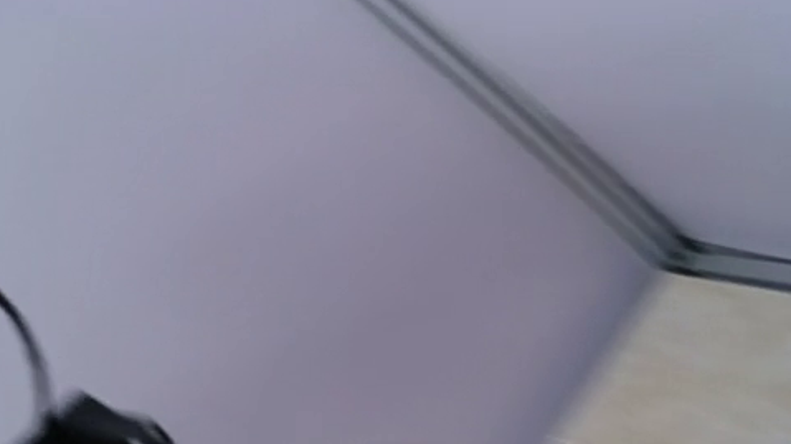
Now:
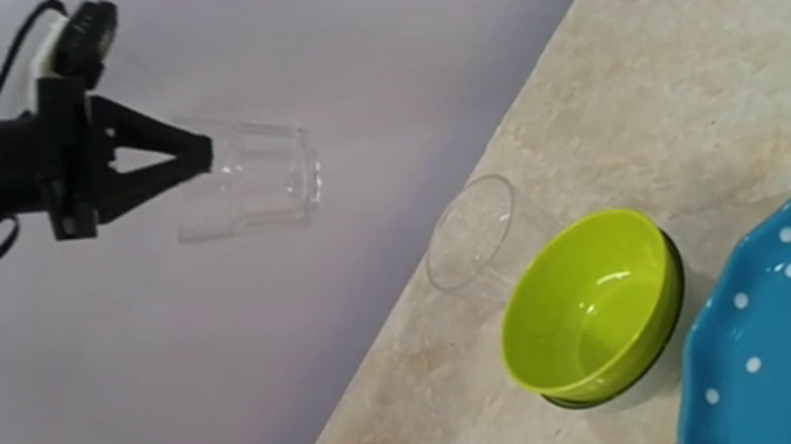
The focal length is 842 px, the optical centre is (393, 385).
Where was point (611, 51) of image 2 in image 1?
[664, 378]
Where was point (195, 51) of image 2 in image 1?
[317, 347]
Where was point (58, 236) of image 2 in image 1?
moved
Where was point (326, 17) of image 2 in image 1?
[427, 327]
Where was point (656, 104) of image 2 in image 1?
[699, 432]
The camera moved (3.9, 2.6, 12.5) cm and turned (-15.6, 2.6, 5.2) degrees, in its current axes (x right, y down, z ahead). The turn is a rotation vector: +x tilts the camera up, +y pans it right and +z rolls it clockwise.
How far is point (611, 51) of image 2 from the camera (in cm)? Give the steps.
Same point in image 1: (664, 378)
Lens distortion: too large to triangulate
Estimated depth ≈ 62.8 cm
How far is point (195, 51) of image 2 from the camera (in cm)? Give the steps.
Same point in image 1: (317, 347)
Lens distortion: too large to triangulate
Estimated depth ≈ 65.1 cm
